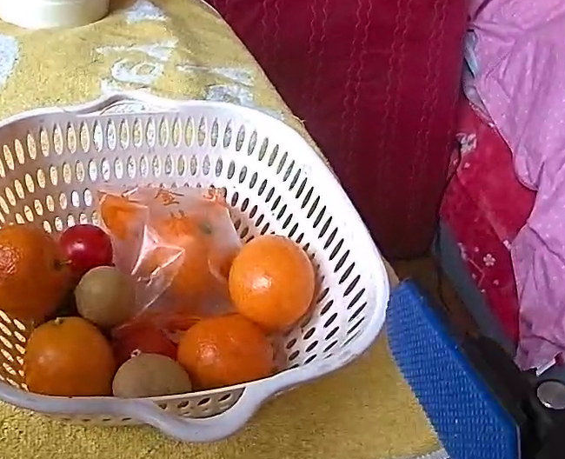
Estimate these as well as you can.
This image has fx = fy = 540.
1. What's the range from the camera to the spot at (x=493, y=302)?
Approx. 1142 mm
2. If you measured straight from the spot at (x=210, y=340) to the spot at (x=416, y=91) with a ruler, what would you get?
Approx. 1092 mm
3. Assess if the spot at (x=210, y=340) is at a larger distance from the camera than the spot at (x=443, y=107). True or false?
False
